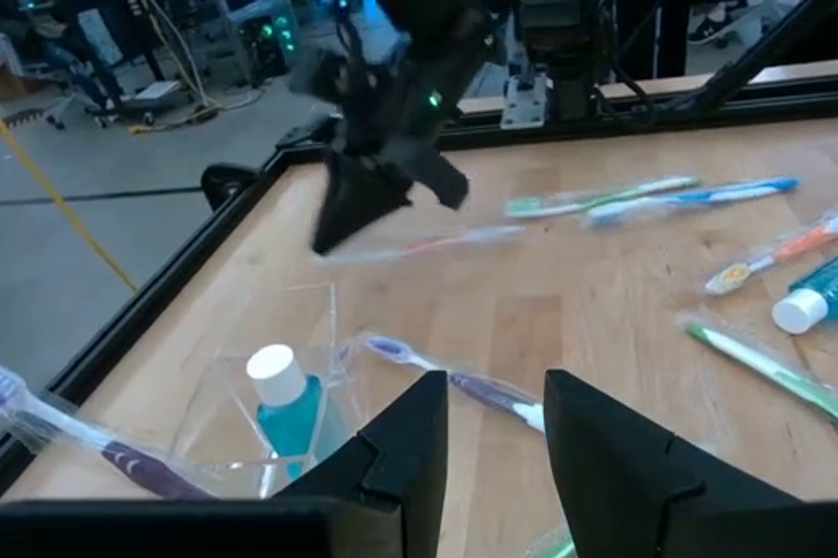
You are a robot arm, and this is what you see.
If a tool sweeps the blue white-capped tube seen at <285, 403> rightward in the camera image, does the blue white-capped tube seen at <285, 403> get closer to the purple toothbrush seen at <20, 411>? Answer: No
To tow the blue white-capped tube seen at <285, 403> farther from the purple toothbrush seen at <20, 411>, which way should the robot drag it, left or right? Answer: Right
